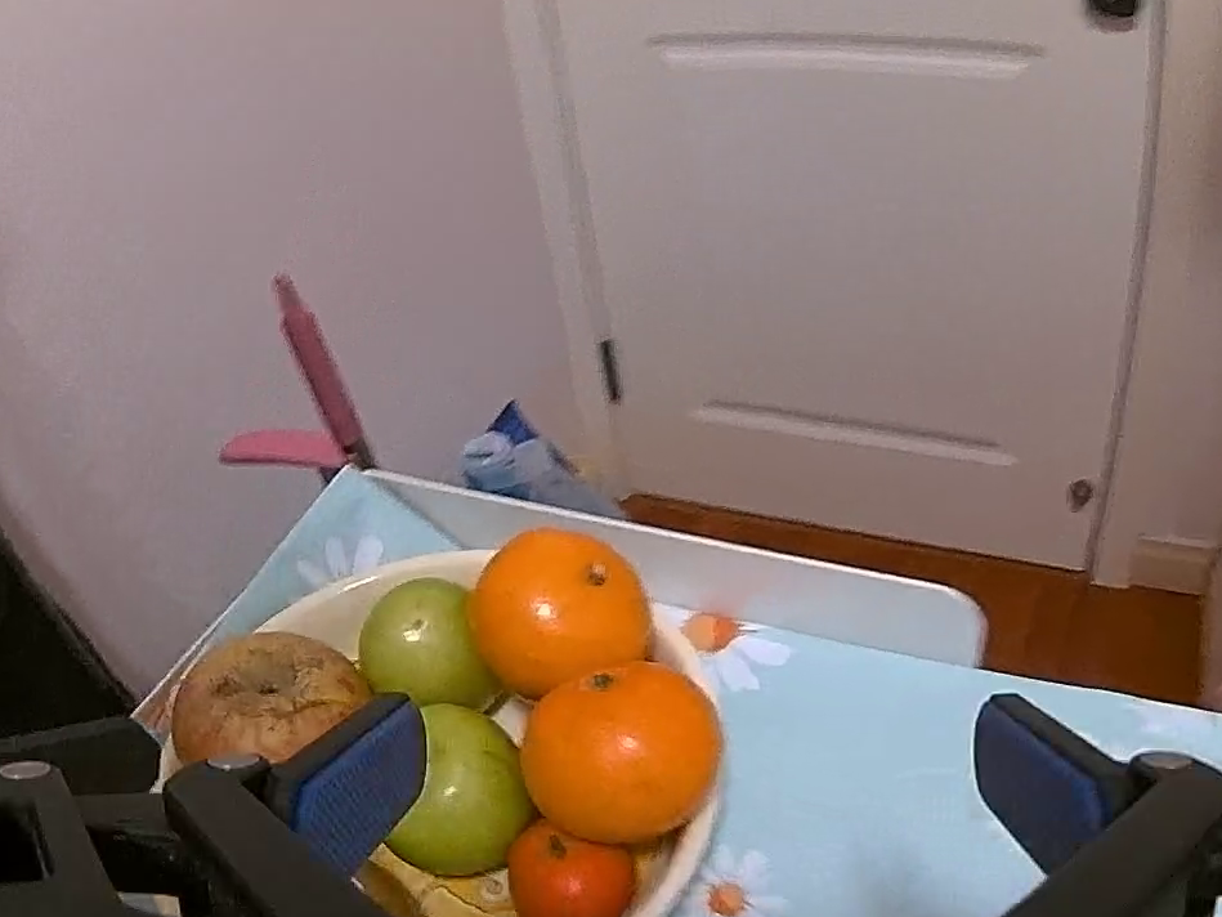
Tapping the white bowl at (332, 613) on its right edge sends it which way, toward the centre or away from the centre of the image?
away from the centre
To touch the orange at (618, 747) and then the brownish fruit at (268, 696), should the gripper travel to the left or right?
left
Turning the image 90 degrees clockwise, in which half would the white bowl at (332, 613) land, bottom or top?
top
